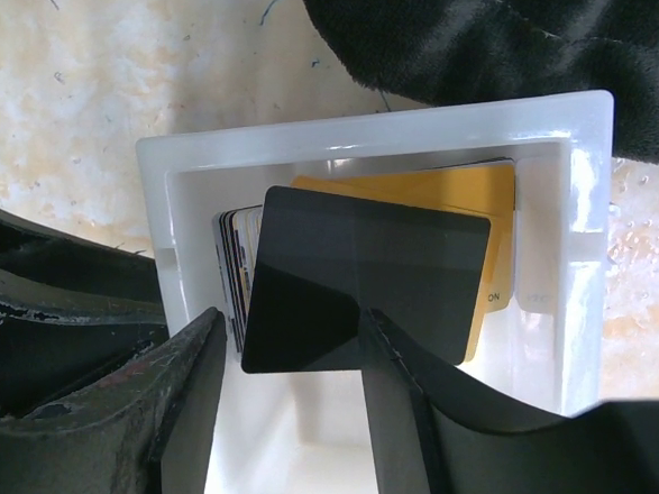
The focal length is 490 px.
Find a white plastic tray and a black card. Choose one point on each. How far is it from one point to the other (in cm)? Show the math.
White plastic tray: at (291, 454), depth ≈ 24.7 cm
Black card: at (354, 254), depth ≈ 14.4 cm
Difference in the image plane ≈ 10.5 cm
Depth difference = 24.7 − 14.4 = 10.3 cm
Distance = √(difference in the image plane² + depth difference²) = √(10.5² + 10.3²) = 14.7 cm
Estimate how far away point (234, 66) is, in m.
0.201
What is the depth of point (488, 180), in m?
0.152
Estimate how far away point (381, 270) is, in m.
0.147
